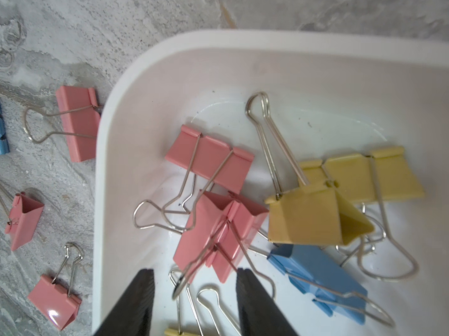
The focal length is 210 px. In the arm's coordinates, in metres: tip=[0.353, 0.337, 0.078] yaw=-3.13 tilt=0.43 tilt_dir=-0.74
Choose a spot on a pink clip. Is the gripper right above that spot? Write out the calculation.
Pink clip: at (220, 231)
Where the gripper would land: (215, 241)
Gap right in the image: about 0.002 m
Gap up in the image: about 0.005 m
Image right, in the arm's axes = (cos(yaw), sin(yaw)) = (cos(-3.13), sin(-3.13)) = (-1.000, -0.012)
Image up, in the arm's axes = (-sin(yaw), cos(yaw)) = (0.012, -1.000)
Move = gap right * image right + gap up * image up = 0.002 * (-1.000, -0.012) + 0.005 * (0.012, -1.000) = (-0.002, -0.005) m
Goal = tip + move = (0.353, 0.337) + (-0.002, -0.005) = (0.351, 0.332) m
Length of the move = sqrt((-0.002)^2 + (-0.005)^2) = 0.005 m
Lined up (within 0.02 m)? 0.005 < 0.02, so yes
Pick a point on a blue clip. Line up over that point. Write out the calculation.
Blue clip: at (316, 274)
Where the gripper would land: (215, 241)
Gap right in the image: about 0.057 m
Gap up in the image: about -0.016 m
Image right, in the arm's axes = (cos(yaw), sin(yaw)) = (cos(-3.13), sin(-3.13)) = (-1.000, -0.012)
Image up, in the arm's axes = (-sin(yaw), cos(yaw)) = (0.012, -1.000)
Move = gap right * image right + gap up * image up = 0.057 * (-1.000, -0.012) + (-0.016) * (0.012, -1.000) = (-0.057, 0.015) m
Goal = tip + move = (0.353, 0.337) + (-0.057, 0.015) = (0.296, 0.352) m
Length of the move = sqrt((-0.057)^2 + 0.015^2) = 0.059 m
Lined up before the move (within 0.02 m)? 0.059 >= 0.02, so no
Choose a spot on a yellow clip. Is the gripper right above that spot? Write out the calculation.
Yellow clip: at (310, 214)
Where the gripper would land: (215, 241)
Gap right in the image: about 0.047 m
Gap up in the image: about 0.023 m
Image right, in the arm's axes = (cos(yaw), sin(yaw)) = (cos(-3.13), sin(-3.13)) = (-1.000, -0.012)
Image up, in the arm's axes = (-sin(yaw), cos(yaw)) = (0.012, -1.000)
Move = gap right * image right + gap up * image up = 0.047 * (-1.000, -0.012) + 0.023 * (0.012, -1.000) = (-0.047, -0.024) m
Goal = tip + move = (0.353, 0.337) + (-0.047, -0.024) = (0.306, 0.313) m
Length of the move = sqrt((-0.047)^2 + (-0.024)^2) = 0.053 m
Lined up (within 0.02 m)? 0.053 >= 0.02, so no
